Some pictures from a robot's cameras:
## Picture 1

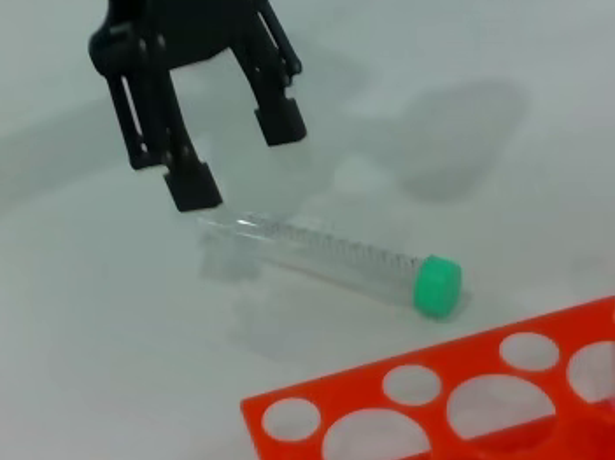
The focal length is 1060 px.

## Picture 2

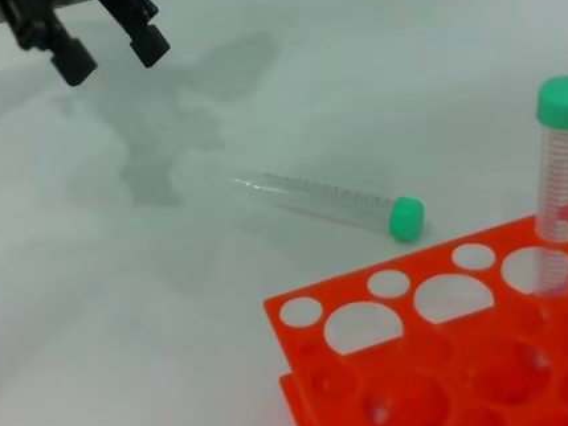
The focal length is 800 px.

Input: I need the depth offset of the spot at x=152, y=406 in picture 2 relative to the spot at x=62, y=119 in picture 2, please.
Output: -21.0 centimeters
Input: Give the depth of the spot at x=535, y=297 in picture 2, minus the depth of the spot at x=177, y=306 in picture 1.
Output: -14.4 centimeters
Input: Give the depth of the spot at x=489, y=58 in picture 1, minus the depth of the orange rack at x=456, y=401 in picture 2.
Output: 31.8 centimeters
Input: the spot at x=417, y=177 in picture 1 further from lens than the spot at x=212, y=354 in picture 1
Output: yes
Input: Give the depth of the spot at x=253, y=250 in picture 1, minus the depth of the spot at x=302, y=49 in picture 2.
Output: -15.3 centimeters
